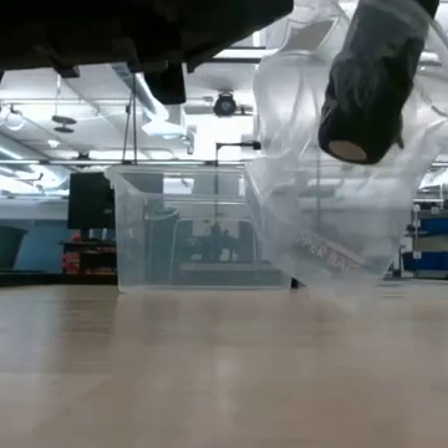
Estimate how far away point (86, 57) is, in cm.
23.3
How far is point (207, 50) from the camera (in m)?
0.252
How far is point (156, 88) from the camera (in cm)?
29.6
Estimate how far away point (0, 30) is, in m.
0.209
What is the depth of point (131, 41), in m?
0.221
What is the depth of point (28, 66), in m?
0.233
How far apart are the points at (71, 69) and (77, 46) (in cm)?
2.5
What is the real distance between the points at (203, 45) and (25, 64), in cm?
10.1
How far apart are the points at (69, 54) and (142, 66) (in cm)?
4.3
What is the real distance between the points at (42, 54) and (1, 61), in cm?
2.5
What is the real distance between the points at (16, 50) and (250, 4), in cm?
13.1
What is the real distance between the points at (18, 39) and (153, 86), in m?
0.094
